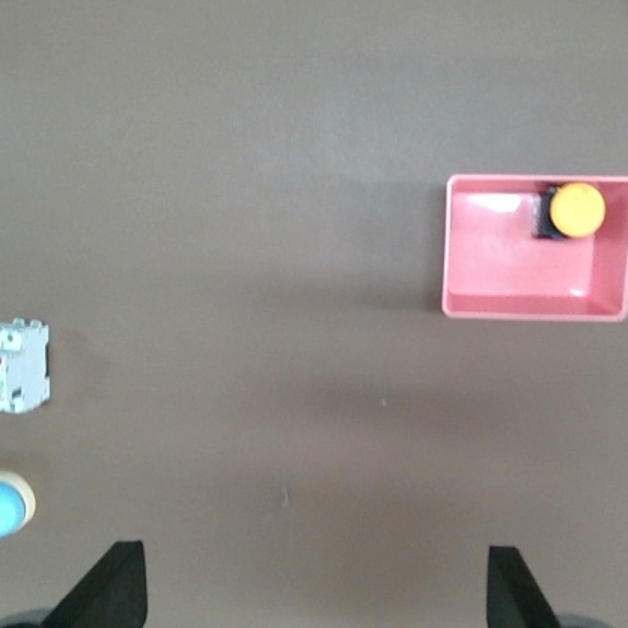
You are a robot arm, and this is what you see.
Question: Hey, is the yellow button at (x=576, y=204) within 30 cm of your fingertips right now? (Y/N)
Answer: N

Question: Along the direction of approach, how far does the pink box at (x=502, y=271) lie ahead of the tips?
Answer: Looking down the gripper's axis, the fingertips are behind the pink box at (x=502, y=271) by 36.4 cm.

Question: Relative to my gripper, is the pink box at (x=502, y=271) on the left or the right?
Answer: Horizontally, the pink box at (x=502, y=271) is offset from the gripper to the right.

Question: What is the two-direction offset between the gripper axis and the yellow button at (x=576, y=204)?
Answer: Aligning the claw with the yellow button at (x=576, y=204) in the gripper's own frame takes 18.0 cm to the right and 13.7 cm up.

